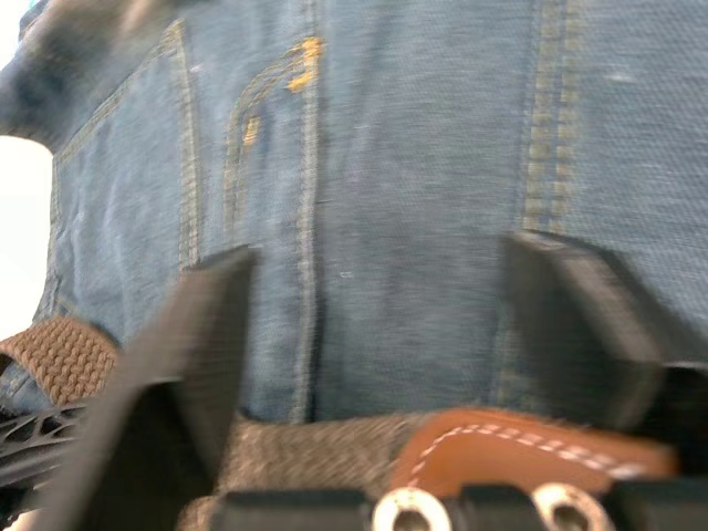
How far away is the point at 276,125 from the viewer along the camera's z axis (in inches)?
6.67

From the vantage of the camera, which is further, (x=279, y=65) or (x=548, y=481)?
(x=279, y=65)

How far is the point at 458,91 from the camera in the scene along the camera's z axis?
12.8 centimetres

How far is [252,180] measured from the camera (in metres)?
0.17

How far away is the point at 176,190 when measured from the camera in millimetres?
204

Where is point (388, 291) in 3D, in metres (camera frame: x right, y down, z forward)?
(0.010, 0.009, 0.126)

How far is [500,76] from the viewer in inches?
4.83

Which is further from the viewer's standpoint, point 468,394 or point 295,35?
point 295,35

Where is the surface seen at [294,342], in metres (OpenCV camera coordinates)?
(-0.019, 0.026, 0.139)

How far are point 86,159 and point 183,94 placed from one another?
9.9 centimetres

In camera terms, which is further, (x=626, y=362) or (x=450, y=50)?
(x=450, y=50)

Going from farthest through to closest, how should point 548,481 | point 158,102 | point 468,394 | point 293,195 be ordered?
point 158,102 > point 293,195 > point 468,394 > point 548,481

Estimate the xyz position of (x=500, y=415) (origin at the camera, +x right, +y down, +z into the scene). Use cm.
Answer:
(2.3, 2.4, 6.7)

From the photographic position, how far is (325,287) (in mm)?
139

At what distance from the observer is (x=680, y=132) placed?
95 mm

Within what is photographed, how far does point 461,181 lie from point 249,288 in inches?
2.64

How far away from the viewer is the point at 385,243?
13.0cm

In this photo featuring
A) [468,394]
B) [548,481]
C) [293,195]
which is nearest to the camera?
[548,481]

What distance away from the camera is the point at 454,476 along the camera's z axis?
67mm

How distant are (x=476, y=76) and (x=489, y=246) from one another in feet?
0.17

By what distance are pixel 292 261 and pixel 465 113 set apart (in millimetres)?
71

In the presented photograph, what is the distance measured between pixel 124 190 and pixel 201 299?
7.66 inches

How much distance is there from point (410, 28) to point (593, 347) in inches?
4.76
